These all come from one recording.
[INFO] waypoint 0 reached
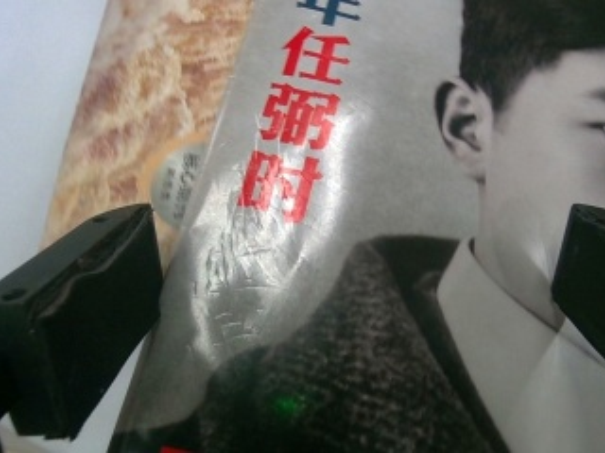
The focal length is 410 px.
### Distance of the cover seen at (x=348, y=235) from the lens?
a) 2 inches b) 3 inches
b)

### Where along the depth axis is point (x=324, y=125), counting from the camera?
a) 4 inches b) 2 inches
a)

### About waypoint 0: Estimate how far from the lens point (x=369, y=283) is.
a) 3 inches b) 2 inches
a)

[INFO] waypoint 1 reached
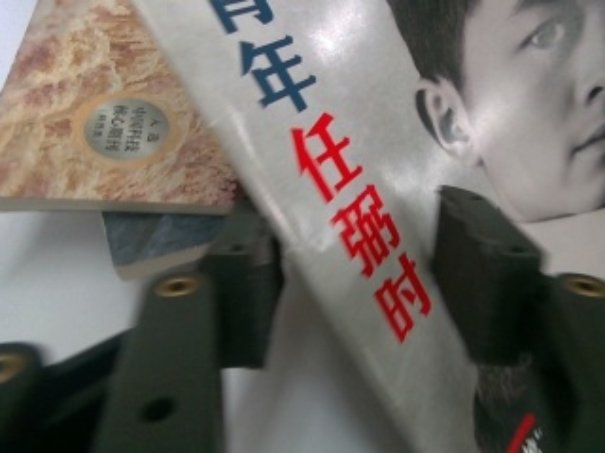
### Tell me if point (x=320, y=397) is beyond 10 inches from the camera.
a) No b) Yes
a)

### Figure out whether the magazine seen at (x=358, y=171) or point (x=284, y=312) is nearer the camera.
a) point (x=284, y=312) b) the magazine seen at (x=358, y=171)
b)

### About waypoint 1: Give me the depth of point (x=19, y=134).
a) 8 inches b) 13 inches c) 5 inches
c)

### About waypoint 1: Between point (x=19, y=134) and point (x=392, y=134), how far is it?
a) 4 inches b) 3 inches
a)

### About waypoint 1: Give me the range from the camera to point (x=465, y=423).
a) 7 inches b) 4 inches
b)

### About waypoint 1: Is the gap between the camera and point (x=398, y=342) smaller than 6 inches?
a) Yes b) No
a)

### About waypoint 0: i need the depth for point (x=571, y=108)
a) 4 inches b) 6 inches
a)

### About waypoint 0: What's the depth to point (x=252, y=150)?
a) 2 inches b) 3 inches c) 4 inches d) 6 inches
c)

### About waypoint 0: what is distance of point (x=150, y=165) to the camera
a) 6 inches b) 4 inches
b)

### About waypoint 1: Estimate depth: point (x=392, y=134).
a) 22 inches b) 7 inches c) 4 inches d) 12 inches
c)

